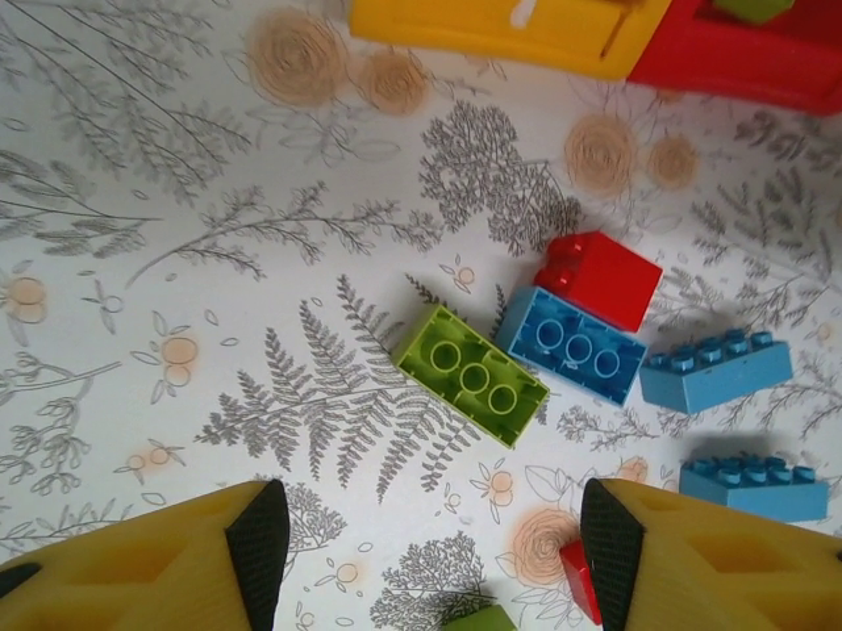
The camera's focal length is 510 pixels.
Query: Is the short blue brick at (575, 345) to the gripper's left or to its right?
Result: right
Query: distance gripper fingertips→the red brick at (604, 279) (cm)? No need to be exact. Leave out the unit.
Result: 15
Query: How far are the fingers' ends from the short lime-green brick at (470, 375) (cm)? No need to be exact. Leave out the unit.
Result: 13
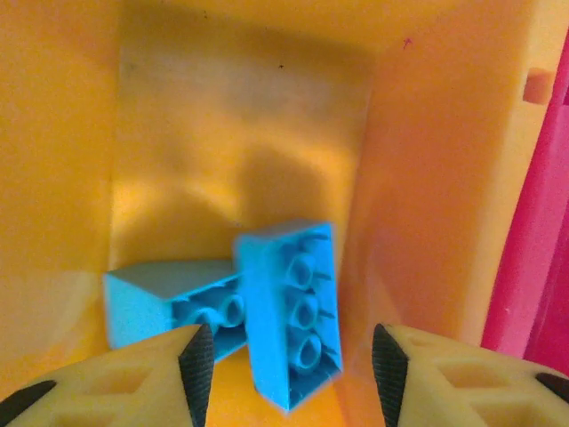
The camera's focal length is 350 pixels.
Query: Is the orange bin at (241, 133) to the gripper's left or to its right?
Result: left
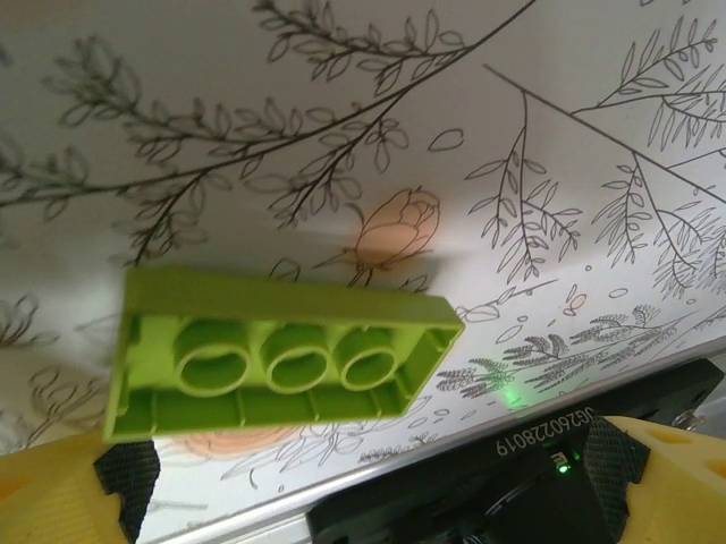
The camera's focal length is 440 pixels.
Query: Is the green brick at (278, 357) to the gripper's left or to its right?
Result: left
